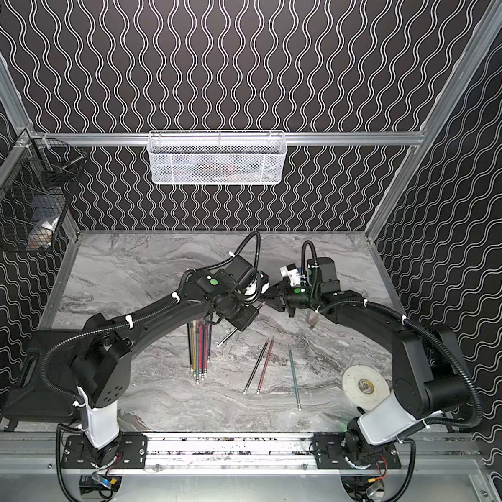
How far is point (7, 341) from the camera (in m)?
0.87
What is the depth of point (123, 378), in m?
0.49
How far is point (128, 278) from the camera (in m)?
1.09
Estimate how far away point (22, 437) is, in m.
0.79
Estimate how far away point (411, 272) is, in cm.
103.2
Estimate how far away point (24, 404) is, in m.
0.78
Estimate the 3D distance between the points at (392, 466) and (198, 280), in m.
0.65
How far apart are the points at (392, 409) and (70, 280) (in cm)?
98.6
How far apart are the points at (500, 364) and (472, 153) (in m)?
0.51
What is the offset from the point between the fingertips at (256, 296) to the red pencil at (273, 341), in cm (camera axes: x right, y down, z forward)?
6.1, 14.1, 6.2
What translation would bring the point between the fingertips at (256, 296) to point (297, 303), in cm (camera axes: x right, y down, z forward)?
9.0, 0.9, -8.7
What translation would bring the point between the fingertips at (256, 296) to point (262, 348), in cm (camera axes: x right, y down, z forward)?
2.3, 15.9, 4.2
